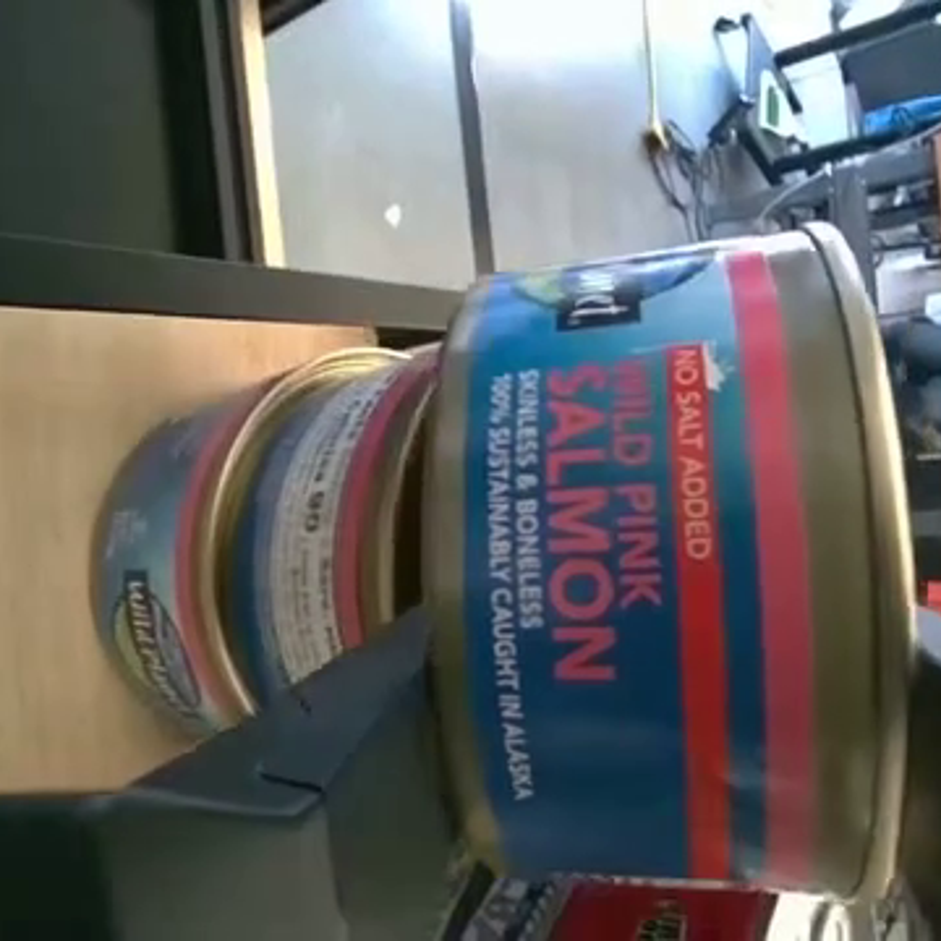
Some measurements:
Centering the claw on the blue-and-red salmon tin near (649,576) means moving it 0.004 metres left and 0.018 metres up.
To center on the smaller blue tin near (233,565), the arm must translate left.
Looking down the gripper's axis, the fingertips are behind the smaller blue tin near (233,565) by 0.026 metres.
